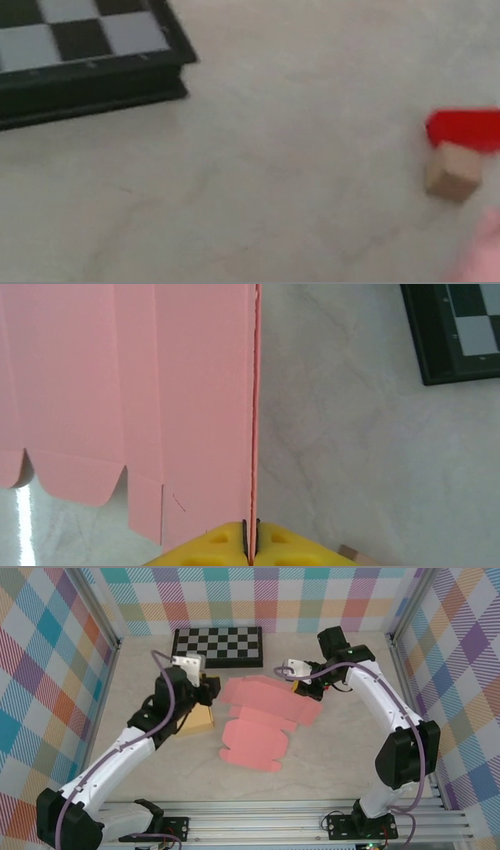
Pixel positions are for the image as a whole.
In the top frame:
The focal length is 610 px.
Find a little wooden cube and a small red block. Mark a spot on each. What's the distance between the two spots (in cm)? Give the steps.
Little wooden cube: at (454, 174), depth ≈ 43.9 cm
Small red block: at (471, 132), depth ≈ 48.0 cm
Offset across the image ≈ 4.3 cm
Depth offset = 48.0 - 43.9 = 4.1 cm
Straight-line distance = √(offset across the image² + depth offset²) = √(4.3² + 4.1²) = 5.9 cm
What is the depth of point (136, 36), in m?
0.452
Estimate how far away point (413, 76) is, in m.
0.546
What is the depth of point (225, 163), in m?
0.443
